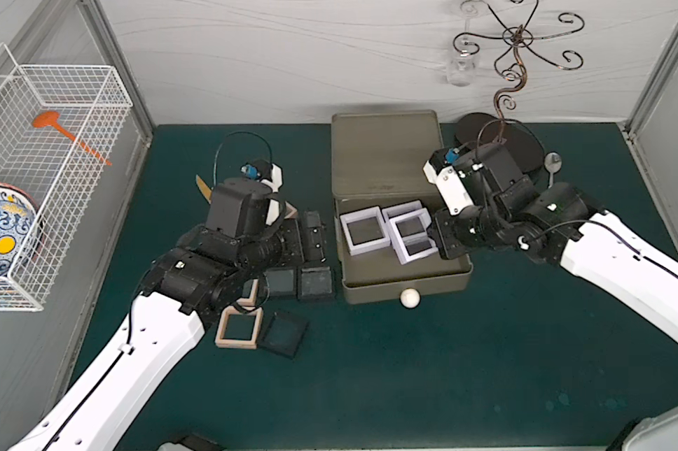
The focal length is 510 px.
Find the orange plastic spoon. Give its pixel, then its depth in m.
(47, 119), 0.800 m
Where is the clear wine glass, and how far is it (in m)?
(467, 9), 0.974 m
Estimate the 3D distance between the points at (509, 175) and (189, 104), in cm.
87.3
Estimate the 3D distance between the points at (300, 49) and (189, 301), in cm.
70.9
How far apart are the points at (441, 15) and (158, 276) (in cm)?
74.6
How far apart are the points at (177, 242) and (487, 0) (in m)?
0.740
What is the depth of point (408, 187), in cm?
86.1
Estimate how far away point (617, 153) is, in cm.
120.8
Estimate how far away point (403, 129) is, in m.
0.940
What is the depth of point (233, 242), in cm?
56.2
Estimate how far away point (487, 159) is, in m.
0.586
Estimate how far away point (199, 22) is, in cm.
103.4
